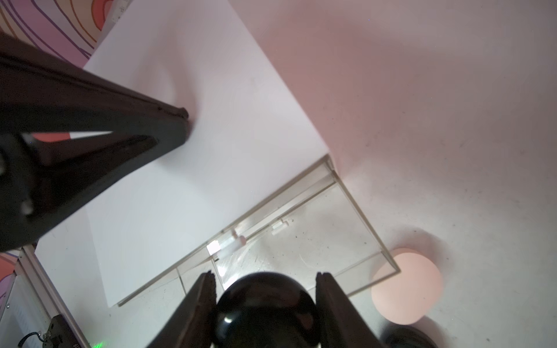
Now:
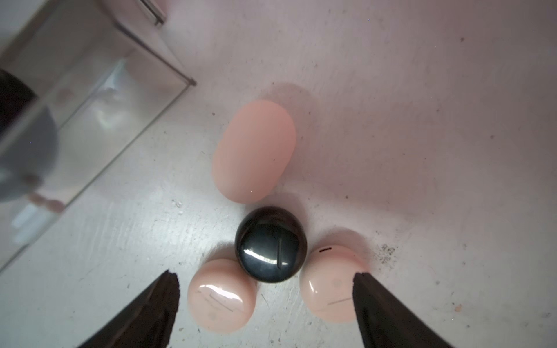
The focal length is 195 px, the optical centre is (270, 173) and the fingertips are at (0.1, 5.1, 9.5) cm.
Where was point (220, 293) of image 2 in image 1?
out of view
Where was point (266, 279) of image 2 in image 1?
out of view
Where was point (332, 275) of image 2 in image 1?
out of view
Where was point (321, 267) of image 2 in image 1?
out of view
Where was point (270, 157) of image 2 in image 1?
[419, 296]
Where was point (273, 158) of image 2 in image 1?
[422, 297]
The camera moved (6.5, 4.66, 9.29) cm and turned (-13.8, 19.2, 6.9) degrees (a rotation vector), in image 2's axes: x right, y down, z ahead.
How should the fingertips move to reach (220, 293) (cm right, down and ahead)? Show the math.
Same point in image 1: out of view, so can't triangulate
Depth by eye ≈ 13.5 cm
Right of the camera ≈ -3.4 cm
Down from the camera ≈ 7.7 cm
From the fingertips = (right, down, depth) − fingertips = (-3.4, 7.7, 13.5) − (0.1, 5.1, 9.5) = (-3.5, 2.6, 4.0) cm
Between the fingers? no
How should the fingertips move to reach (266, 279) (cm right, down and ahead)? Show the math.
Same point in image 1: out of view, so can't triangulate
Depth by eye ≈ 13.2 cm
Right of the camera ≈ -0.2 cm
Down from the camera ≈ 6.7 cm
From the fingertips = (right, down, depth) − fingertips = (-0.2, 6.7, 13.2) − (0.1, 5.1, 9.5) = (-0.3, 1.6, 3.7) cm
Between the fingers? no
